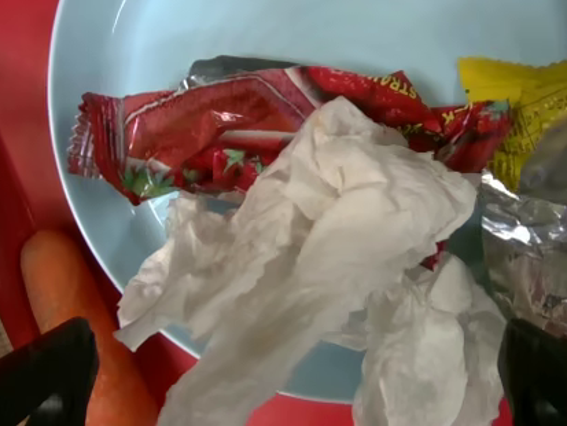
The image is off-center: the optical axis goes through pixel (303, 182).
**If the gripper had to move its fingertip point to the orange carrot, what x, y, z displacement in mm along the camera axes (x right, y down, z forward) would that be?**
(-78, -3, 49)

